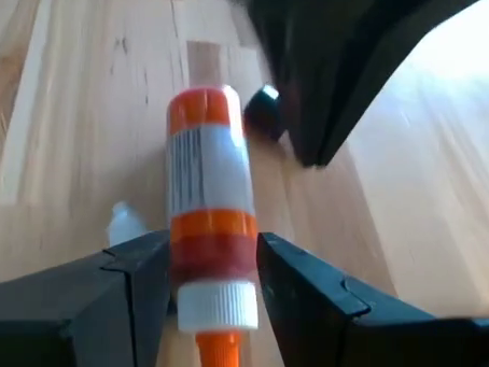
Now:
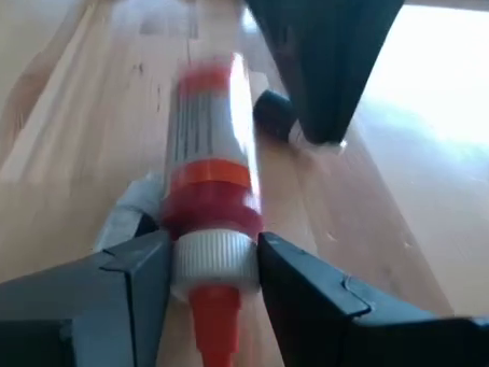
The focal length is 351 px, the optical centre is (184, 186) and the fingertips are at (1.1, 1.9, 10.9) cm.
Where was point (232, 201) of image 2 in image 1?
[228, 253]
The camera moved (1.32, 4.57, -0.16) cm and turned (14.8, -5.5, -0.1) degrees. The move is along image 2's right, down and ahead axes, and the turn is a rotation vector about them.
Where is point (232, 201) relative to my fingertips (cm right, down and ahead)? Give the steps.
In image 1: (228, 253)
Lens distortion: small
Corrected for the turn = (228, 253) rotated by (-14.8, 5.5, 0.1) degrees = (268, 357)
Parallax in y = 357 - 201 = 156 px
Pixels from centre = 357 - 186 = 171 px
Depth = (focal length * move down - pixels from centre * move ahead) / parallax = (351 * 4.57 - 171 * (-0.16)) / 156 = (1604.07 - (-27.36)) / 156 = 1631.43 / 156 = 10.5 cm
Right of the camera = (x - centre x) * depth / focal length = (232 - 184) * 10.5 / 351 = 1.4 cm
Down from the camera = (y - centre y) * depth / focal length = (201 - 186) * 10.5 / 351 = 0.4 cm
Offset = (right, down, depth) - fingertips = (1.4, 0.4, 10.5) - (1.1, 1.9, 10.9) = (0.3, -1.5, -0.4) cm
Between the fingers? maybe
